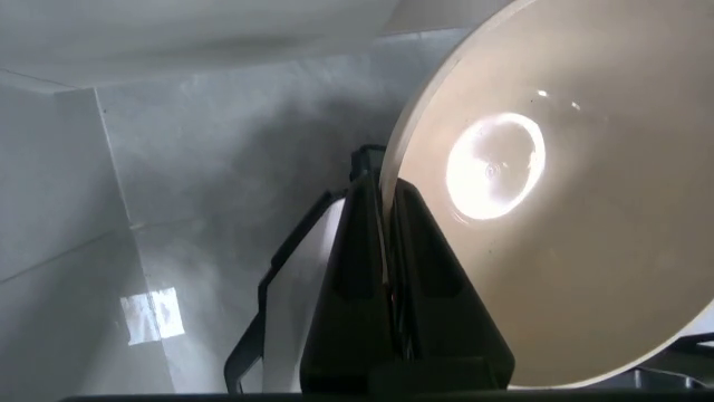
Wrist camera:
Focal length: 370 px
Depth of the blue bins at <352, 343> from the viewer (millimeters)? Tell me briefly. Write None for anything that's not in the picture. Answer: None
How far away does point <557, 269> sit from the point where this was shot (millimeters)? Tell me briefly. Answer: The depth of point <557, 269> is 159 mm.
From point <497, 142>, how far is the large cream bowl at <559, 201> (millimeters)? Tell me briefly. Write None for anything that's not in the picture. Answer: Measured in 3D, the distance from point <497, 142> to the large cream bowl at <559, 201> is 41 mm.
